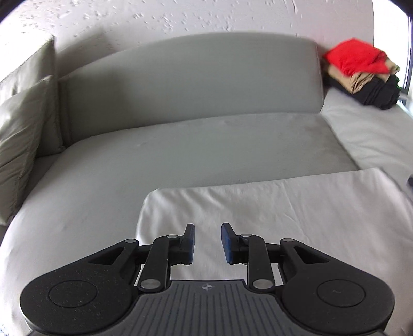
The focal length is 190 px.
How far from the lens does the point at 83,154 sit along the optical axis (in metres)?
0.43

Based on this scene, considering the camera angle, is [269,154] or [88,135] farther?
[88,135]

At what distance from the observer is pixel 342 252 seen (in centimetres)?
17.2

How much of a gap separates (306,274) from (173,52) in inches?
22.76

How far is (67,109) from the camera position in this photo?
50.8cm

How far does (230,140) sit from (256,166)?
0.10m

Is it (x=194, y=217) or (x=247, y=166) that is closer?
(x=194, y=217)

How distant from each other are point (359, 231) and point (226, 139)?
0.30 meters

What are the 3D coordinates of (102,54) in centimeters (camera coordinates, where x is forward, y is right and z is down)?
(52.1, -40.2, -48.2)

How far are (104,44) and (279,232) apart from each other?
792mm

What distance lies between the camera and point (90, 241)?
22.7 cm

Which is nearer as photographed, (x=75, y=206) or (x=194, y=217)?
(x=194, y=217)

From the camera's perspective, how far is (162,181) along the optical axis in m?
0.31

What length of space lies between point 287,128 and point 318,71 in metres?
0.27

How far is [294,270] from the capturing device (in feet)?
0.23

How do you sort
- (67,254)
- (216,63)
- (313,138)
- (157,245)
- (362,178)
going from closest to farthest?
(157,245) < (67,254) < (362,178) < (313,138) < (216,63)

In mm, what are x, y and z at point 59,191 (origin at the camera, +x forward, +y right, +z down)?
(329, -330, 19)

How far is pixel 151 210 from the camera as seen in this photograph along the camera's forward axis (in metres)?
0.26

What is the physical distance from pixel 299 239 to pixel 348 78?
495mm

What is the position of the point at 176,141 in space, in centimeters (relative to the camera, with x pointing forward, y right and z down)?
(40.7, -7.1, -9.0)

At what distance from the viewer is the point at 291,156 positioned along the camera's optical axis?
33.1cm

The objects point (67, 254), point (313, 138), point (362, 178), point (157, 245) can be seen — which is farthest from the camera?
point (313, 138)

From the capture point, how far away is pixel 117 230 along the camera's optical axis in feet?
0.79
